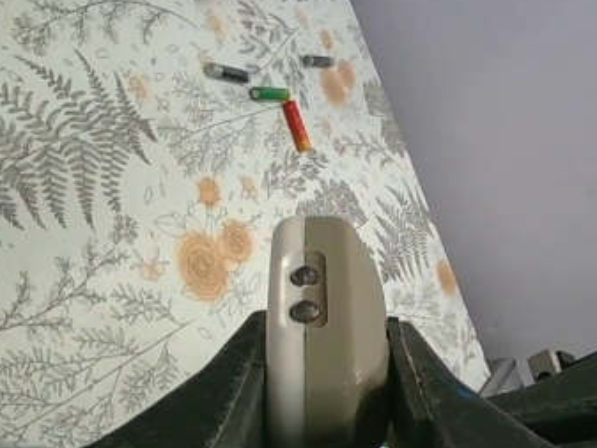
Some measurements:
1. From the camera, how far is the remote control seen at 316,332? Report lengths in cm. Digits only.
11.2
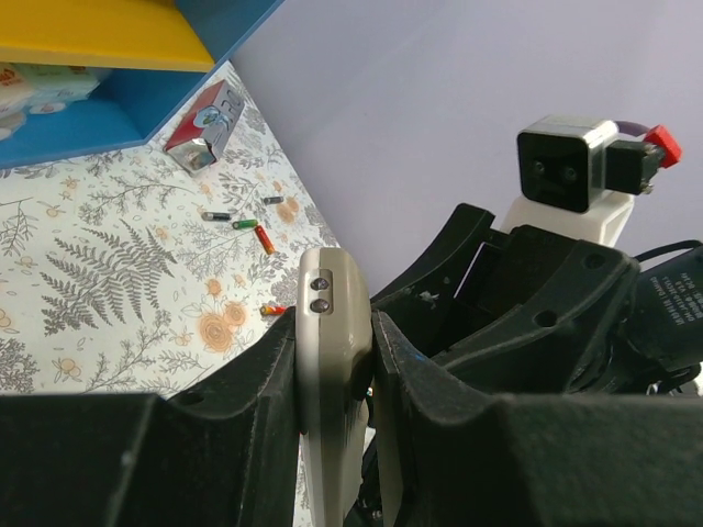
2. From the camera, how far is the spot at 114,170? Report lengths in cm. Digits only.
45.3
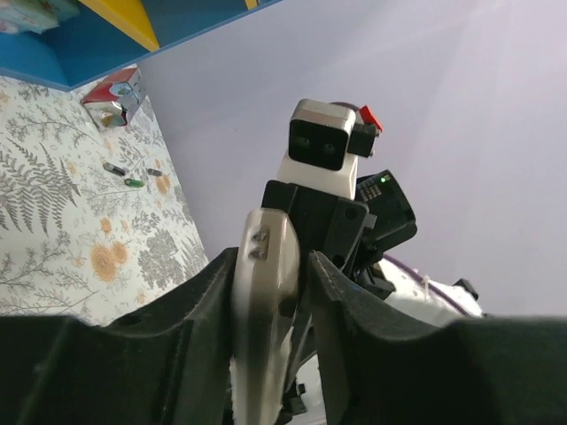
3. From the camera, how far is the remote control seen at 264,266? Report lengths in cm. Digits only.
11.8
